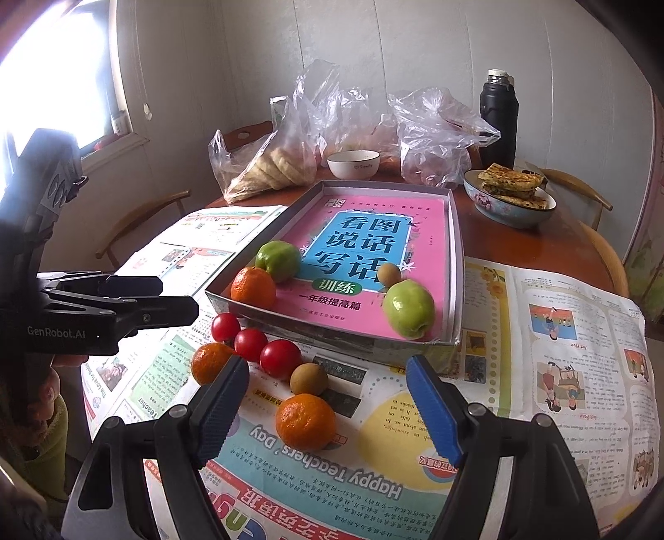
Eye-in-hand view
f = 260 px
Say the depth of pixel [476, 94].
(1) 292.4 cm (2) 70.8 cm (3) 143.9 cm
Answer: 2
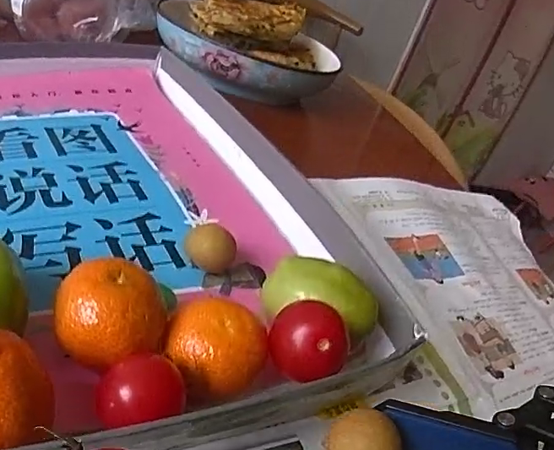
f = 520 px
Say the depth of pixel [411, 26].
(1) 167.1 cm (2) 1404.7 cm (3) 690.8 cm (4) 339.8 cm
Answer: 1
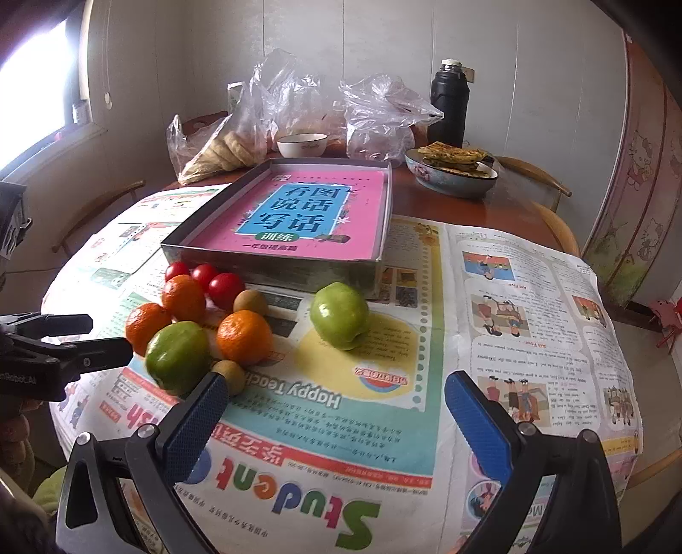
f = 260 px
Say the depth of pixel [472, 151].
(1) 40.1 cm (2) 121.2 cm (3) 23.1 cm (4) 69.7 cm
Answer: 1
